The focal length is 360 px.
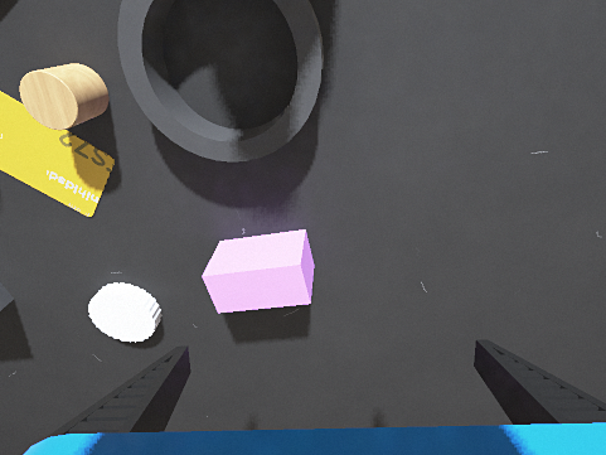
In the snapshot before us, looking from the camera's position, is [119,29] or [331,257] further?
[331,257]

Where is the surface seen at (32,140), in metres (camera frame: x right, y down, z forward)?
(-0.171, -0.055, 0.227)

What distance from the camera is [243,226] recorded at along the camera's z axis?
0.812 feet

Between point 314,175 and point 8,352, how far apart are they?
0.35m

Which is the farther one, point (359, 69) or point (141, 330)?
point (141, 330)

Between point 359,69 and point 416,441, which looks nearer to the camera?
point 416,441

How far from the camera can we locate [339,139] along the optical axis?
210 mm

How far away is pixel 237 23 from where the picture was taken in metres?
0.18

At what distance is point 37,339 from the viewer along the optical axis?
0.33 meters

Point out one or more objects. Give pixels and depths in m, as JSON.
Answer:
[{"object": "block", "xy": [261, 272], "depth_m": 0.216}, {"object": "cap", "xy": [125, 311], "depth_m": 0.284}, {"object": "cylinder", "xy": [63, 95], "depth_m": 0.181}, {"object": "card", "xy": [43, 154], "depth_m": 0.231}]

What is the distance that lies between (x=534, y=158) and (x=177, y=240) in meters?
0.24

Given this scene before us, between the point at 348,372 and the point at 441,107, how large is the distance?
0.764ft

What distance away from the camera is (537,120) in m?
0.20

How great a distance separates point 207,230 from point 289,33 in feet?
0.45

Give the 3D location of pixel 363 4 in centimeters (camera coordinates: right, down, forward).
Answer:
(3.0, -11.0, 17.5)

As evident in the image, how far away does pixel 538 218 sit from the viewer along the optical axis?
0.741ft

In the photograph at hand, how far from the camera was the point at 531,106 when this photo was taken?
19.2 cm

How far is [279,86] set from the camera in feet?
0.65
